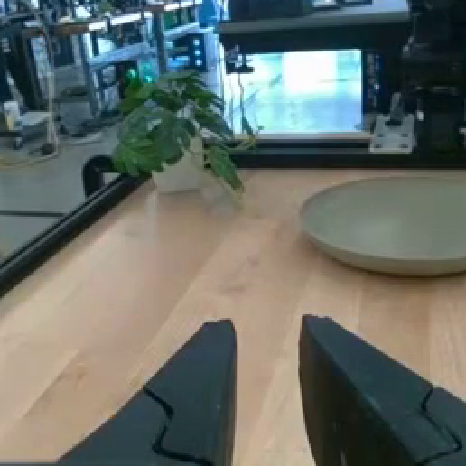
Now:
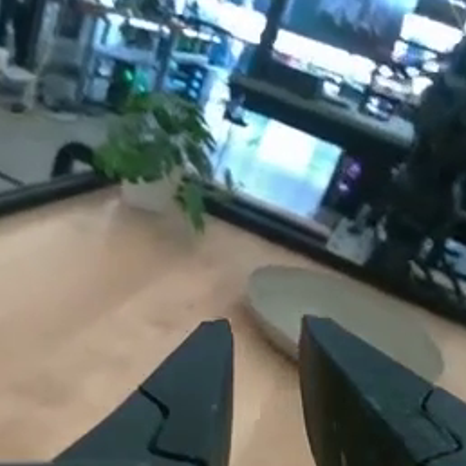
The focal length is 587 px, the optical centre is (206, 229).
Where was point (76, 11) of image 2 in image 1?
[60, 36]
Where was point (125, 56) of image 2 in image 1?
[122, 57]
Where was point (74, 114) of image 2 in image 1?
[99, 131]
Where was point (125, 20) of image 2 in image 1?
[107, 24]
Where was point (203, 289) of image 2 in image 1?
[262, 241]
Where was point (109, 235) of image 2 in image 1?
[158, 228]
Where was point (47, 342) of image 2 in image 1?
[132, 349]
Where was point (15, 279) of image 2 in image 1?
[83, 304]
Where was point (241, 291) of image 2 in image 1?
[298, 229]
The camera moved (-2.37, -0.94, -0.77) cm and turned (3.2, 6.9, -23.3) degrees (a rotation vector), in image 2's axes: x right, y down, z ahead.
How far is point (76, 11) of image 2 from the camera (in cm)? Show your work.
Same point in image 1: (60, 36)
Lens distortion: small
With the camera's turn undone = (60, 36) rotated by (-3.2, -6.9, 23.3) degrees = (72, 10)
Parallax in x = 72 - 76 = -4 px, too small to triangulate
Depth ≈ 412.7 cm
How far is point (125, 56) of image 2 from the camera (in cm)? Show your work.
Same point in image 1: (122, 57)
Lens distortion: small
With the camera's turn undone = (122, 57) rotated by (-3.2, -6.9, 23.3) degrees = (122, 55)
Parallax in x = 122 - 125 = -3 px, too small to triangulate
Depth ≈ 433.4 cm
